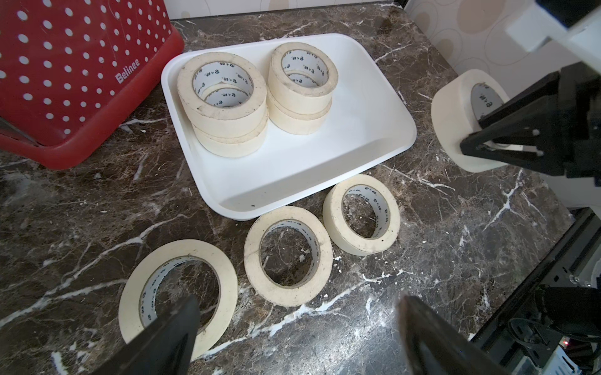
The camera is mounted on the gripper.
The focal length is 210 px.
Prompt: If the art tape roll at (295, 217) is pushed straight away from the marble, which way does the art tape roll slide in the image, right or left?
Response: right

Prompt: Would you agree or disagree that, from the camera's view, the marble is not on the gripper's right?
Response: agree

